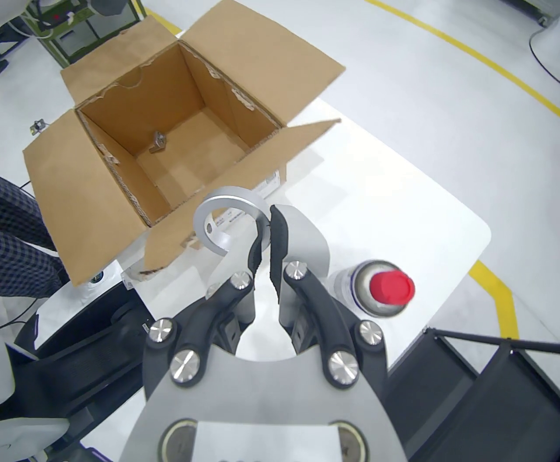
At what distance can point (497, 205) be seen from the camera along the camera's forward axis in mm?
1016

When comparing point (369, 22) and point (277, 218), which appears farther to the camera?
point (369, 22)

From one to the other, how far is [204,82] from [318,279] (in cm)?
48.1

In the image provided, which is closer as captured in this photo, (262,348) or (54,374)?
(262,348)

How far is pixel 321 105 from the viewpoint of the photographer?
0.500m

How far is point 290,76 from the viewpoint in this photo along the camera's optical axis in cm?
30.1

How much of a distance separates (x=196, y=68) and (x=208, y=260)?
1.236ft

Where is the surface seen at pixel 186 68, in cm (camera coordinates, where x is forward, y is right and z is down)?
(42.2, -18.1, -32.4)

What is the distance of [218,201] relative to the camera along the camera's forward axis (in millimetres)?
127

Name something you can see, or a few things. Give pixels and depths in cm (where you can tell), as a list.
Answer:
- red cap (387, 291): 19.2 cm
- silver ring (225, 205)

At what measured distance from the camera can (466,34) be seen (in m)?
1.469

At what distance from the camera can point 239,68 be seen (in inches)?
12.76

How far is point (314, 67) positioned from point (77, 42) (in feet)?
6.591

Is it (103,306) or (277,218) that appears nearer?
(277,218)

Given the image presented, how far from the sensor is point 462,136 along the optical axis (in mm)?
1173

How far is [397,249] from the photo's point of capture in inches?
15.23

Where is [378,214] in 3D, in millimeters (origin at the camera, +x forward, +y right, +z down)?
(409, 209, -19)

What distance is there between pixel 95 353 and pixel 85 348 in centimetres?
3.0
